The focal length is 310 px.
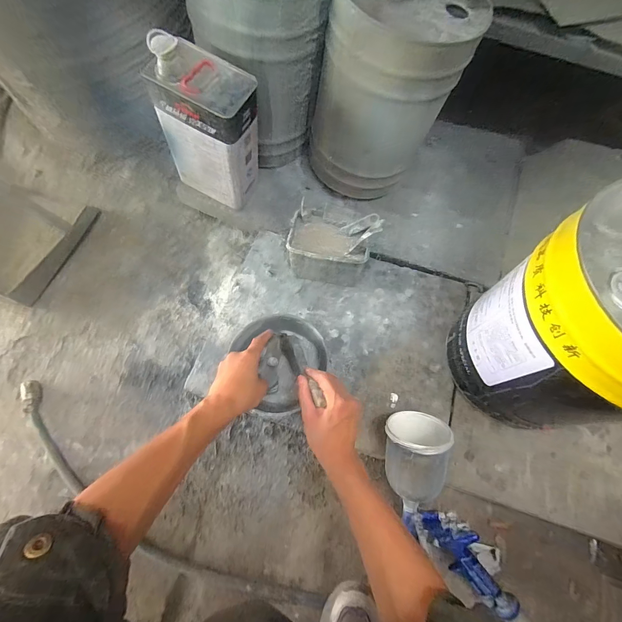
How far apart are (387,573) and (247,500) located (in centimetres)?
34.1

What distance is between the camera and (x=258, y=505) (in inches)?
22.22

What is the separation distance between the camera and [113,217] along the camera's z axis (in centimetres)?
74.7

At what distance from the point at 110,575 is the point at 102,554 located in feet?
0.057

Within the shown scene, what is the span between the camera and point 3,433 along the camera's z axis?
0.574 m

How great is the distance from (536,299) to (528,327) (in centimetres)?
3.9

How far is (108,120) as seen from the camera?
2.202ft

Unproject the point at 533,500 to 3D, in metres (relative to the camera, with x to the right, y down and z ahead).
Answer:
(0.376, 0.321, 0.517)

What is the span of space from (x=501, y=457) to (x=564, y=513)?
4.77 inches

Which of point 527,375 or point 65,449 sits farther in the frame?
point 65,449

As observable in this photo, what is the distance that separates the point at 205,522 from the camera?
558 millimetres

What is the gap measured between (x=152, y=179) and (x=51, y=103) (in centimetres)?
22.2

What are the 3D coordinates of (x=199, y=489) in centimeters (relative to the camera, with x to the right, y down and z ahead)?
(-20.9, 33.6, 57.5)

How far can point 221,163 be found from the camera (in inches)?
23.27

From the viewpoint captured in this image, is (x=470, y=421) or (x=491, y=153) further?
(x=491, y=153)

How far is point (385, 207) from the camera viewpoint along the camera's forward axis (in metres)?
0.744

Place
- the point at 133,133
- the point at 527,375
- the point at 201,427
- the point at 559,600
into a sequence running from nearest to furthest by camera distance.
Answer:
the point at 201,427
the point at 527,375
the point at 559,600
the point at 133,133

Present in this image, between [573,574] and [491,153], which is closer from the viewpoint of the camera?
[573,574]

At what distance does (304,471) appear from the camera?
584mm

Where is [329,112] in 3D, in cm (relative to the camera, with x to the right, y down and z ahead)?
(3.8, -40.0, 61.7)

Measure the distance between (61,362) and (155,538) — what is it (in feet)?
1.292

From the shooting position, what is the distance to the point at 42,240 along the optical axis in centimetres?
69.7

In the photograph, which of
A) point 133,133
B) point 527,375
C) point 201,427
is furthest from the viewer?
point 133,133
